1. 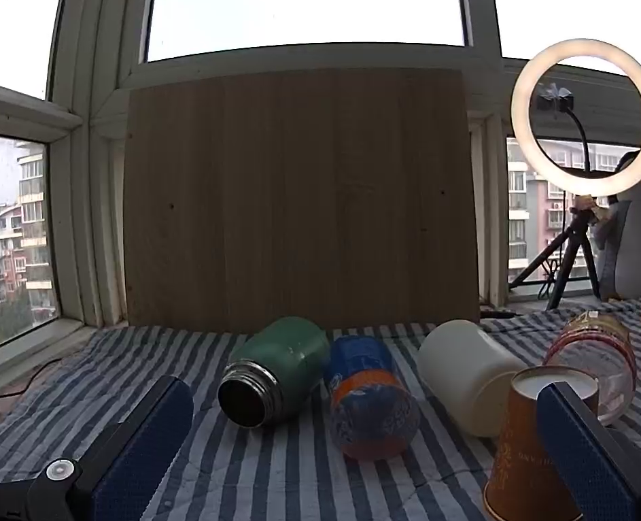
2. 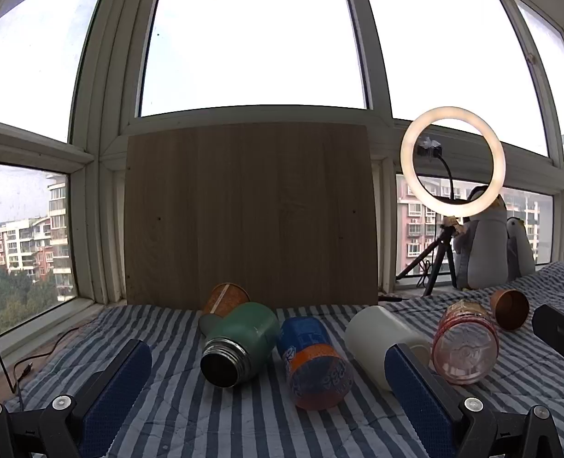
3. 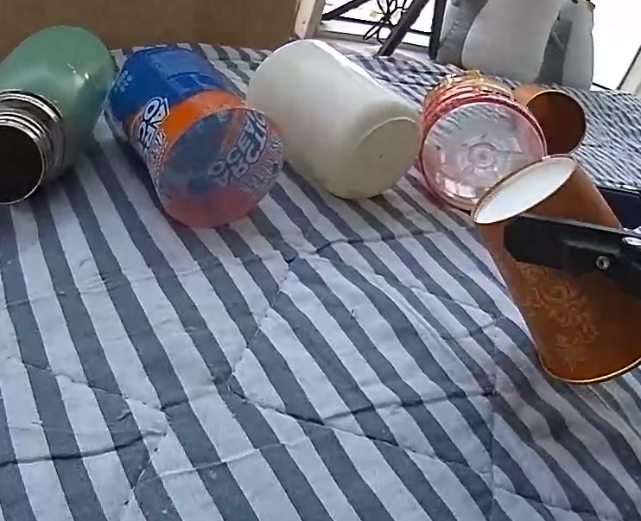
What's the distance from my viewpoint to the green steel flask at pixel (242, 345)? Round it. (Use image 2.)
28 cm
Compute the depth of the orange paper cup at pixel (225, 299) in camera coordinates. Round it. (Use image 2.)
42 cm
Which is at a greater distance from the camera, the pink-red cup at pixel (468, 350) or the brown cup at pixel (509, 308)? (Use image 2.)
The brown cup
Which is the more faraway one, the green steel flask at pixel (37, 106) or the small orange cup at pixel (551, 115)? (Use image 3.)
The small orange cup
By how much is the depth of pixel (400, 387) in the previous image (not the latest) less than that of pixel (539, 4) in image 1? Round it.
53 cm
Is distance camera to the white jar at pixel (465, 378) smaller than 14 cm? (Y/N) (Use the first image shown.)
N
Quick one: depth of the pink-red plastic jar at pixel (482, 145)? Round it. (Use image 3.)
32 cm
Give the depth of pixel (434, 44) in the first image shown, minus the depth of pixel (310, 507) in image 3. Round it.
46 cm
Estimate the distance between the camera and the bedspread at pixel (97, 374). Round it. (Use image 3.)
18 cm
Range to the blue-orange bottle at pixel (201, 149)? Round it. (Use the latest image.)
24 cm
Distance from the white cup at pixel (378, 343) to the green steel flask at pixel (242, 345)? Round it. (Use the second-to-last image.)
15 cm
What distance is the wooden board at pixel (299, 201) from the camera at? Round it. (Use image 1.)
60 cm
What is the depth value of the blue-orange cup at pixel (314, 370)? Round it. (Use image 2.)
24 cm
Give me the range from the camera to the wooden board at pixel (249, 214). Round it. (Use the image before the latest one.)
57 cm
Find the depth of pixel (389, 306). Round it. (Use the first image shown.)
60 cm
